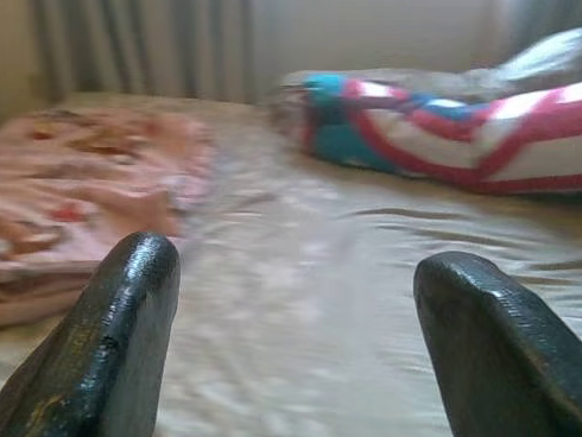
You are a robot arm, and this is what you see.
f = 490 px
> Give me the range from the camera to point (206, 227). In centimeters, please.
87.0
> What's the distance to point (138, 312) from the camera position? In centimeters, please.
7.1
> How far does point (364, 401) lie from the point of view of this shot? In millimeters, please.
549
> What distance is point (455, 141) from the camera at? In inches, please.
40.0
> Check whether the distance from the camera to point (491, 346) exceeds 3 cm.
yes
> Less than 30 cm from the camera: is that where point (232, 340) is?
no
